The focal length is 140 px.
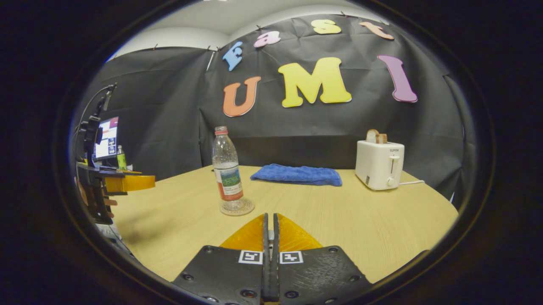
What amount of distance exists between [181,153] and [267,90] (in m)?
0.84

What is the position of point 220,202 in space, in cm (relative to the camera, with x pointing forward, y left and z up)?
(34.7, 15.1, -15.0)

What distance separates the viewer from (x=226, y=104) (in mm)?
884

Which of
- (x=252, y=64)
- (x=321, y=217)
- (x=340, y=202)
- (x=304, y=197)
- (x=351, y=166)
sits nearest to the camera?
(x=321, y=217)

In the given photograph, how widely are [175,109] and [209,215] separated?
3.472ft

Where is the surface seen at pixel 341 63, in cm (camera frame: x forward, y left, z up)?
(47.4, -35.4, 54.5)

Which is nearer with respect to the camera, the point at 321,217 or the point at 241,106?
the point at 321,217

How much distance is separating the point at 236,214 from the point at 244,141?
1.982 feet

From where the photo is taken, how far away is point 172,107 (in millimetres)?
826

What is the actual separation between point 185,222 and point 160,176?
83.7cm

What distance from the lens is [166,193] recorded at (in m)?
0.38

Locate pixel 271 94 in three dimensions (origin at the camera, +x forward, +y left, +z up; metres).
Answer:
(0.717, 0.013, 0.409)

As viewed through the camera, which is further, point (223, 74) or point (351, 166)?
point (223, 74)

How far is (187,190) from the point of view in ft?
1.39

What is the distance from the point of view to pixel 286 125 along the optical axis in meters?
0.69

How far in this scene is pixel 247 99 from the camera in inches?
31.21

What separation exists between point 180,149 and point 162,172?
265 mm

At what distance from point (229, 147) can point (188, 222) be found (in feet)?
0.74

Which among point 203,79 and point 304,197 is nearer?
point 304,197

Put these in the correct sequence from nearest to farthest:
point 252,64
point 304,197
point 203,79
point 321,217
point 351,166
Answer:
point 321,217, point 304,197, point 351,166, point 252,64, point 203,79

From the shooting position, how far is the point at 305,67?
58.8 centimetres

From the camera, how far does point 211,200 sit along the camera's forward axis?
0.36 meters

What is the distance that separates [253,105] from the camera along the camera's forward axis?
0.78 metres
